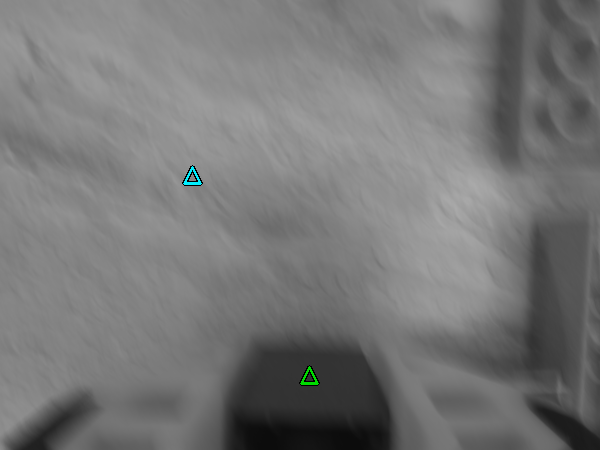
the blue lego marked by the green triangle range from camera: 8.6 cm
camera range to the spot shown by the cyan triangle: 11.1 cm
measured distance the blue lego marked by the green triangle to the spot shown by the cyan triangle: 6.6 cm
